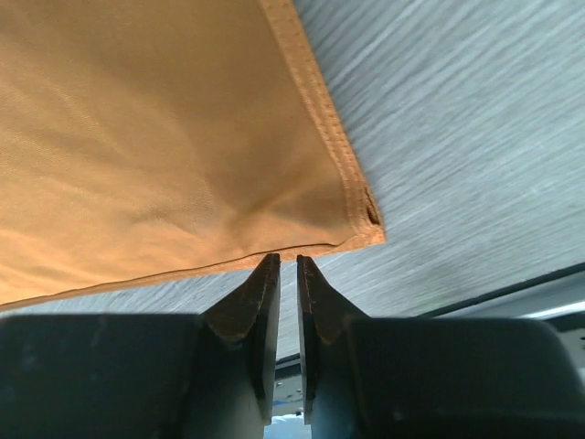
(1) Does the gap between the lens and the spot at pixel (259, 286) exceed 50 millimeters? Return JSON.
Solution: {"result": true}
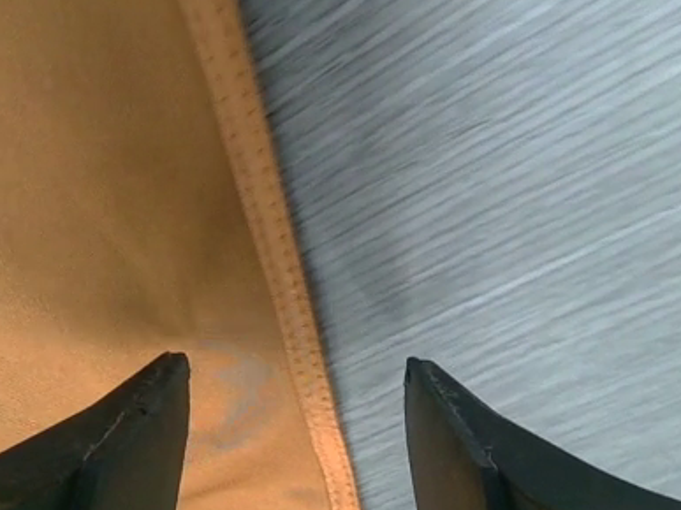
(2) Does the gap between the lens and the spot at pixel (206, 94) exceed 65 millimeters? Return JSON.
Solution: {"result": true}
